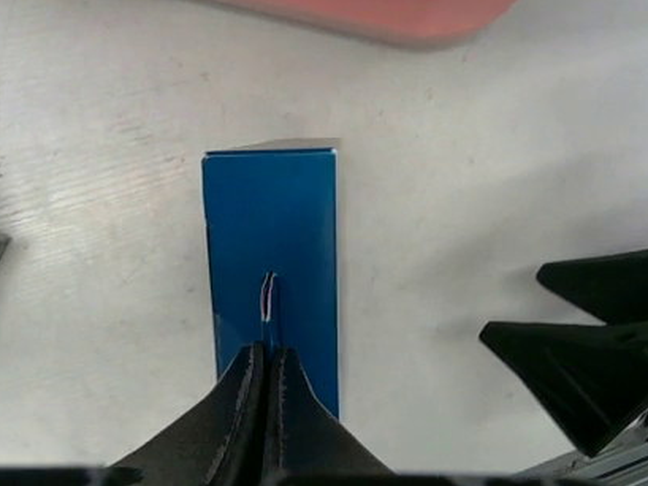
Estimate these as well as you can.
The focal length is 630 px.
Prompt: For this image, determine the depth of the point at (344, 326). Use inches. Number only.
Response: 16.0

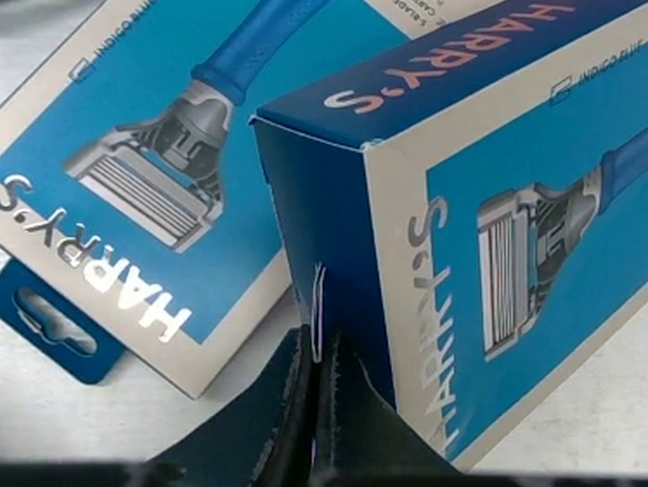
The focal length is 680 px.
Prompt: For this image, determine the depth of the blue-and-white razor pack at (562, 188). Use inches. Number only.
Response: 6.6

